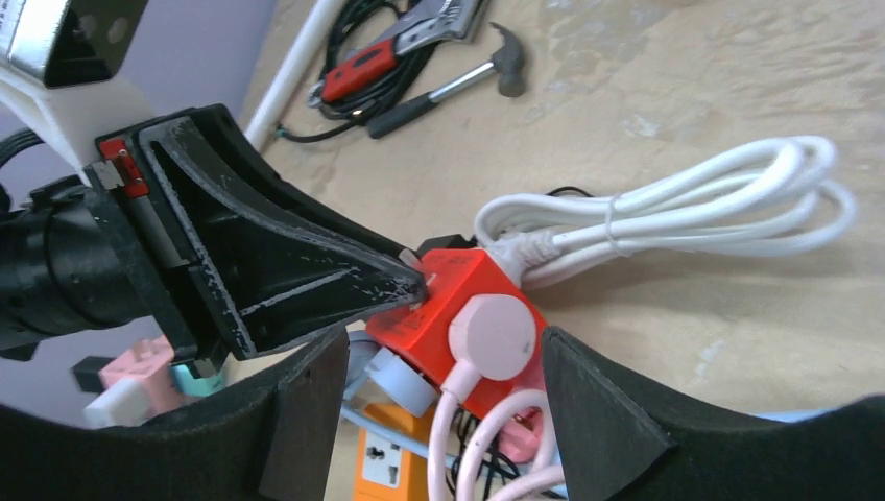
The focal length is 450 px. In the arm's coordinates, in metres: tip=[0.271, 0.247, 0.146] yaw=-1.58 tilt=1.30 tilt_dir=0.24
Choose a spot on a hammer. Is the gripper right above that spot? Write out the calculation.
Hammer: pixel (505, 63)
Where the gripper would land: (609, 377)
Offset right in the image ~ -0.033 m
Offset up in the image ~ 0.219 m
Image right, in the arm's axes = (cos(yaw), sin(yaw)) = (cos(-1.58), sin(-1.58)) = (-0.009, -1.000)
Image up, in the arm's axes = (-sin(yaw), cos(yaw)) = (1.000, -0.009)
Move = offset right * image right + offset up * image up = -0.033 * (-0.009, -1.000) + 0.219 * (1.000, -0.009) = (0.219, 0.031) m
New position = tip + move = (0.271, 0.247) + (0.219, 0.031) = (0.490, 0.278) m
Length of the move = sqrt(0.219**2 + 0.031**2) = 0.221 m
Lined up (within 0.02 m)? 0.221 >= 0.02, so no
